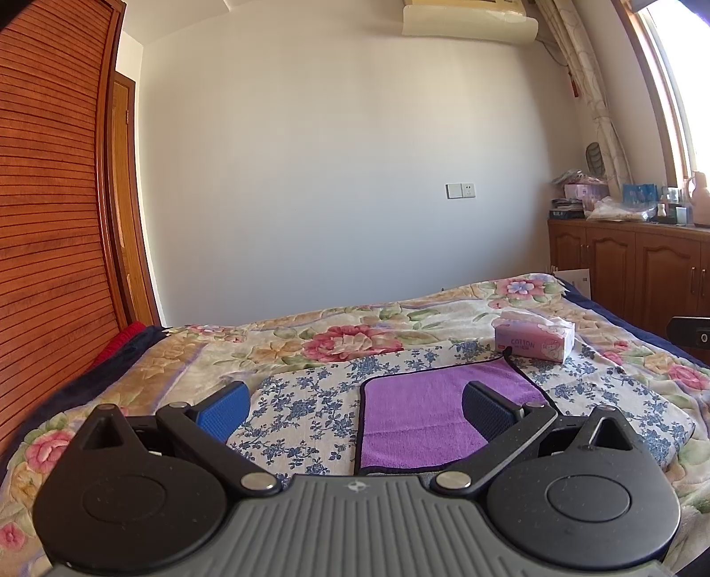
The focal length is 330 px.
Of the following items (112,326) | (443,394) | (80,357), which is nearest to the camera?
(443,394)

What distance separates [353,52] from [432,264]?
136.1 cm

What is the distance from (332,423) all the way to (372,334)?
445 mm

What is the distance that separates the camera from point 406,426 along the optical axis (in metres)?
0.435

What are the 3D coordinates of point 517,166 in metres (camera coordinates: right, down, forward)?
(0.961, -0.851, 1.702)

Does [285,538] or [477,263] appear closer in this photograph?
[285,538]

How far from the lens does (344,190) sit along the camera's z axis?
172.7cm

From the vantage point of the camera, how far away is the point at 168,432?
78mm

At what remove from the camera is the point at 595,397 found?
39.8 centimetres

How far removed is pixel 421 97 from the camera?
1.594 m

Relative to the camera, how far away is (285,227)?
176.9 centimetres

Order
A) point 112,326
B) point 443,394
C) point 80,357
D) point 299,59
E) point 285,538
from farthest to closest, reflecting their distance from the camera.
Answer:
1. point 299,59
2. point 112,326
3. point 80,357
4. point 443,394
5. point 285,538

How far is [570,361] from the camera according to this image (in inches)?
20.82

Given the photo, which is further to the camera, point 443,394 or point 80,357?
point 80,357

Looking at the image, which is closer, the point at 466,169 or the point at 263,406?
the point at 263,406

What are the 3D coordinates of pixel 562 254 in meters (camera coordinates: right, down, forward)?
(1.224, -0.315, 1.691)

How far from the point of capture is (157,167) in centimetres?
163.0

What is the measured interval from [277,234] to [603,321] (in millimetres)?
1600

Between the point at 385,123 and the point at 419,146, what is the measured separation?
22.8 centimetres

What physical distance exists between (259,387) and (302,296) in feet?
4.114

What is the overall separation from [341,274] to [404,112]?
100.4 cm

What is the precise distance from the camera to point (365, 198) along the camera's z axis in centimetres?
174.3

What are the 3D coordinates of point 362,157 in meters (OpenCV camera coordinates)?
(0.021, -0.821, 1.684)
